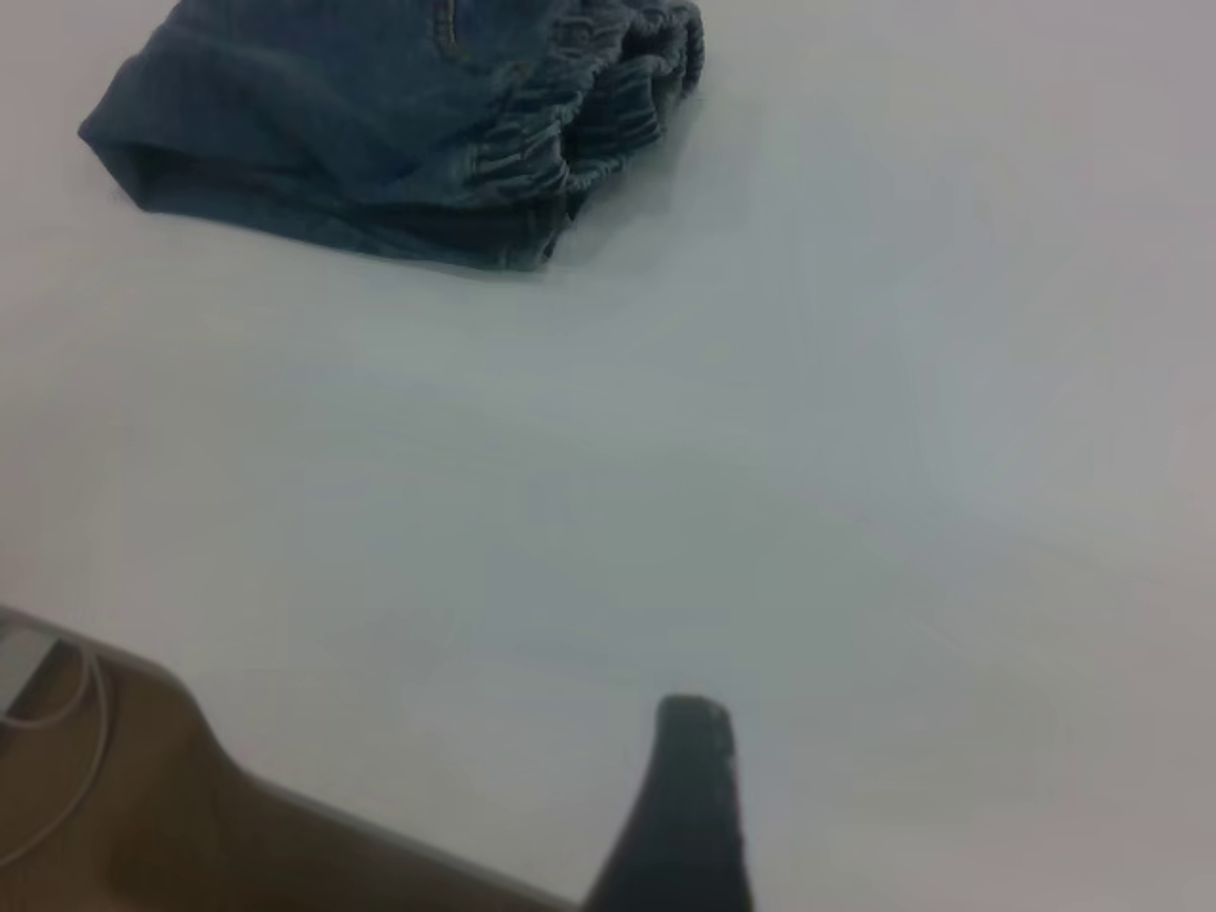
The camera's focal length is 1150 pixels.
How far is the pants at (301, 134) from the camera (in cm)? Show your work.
True size ≈ 28.0 cm
Opposite edges: (80, 134), (662, 134)
Apparent size = 662 − 80 = 582 px
Distance from the camera = focal length × true size ÷ apparent size = 1150 × 28.0 ÷ 582 = 55.3 cm
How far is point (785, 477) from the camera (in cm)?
48.6
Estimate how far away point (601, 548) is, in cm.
46.8
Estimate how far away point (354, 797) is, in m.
0.415
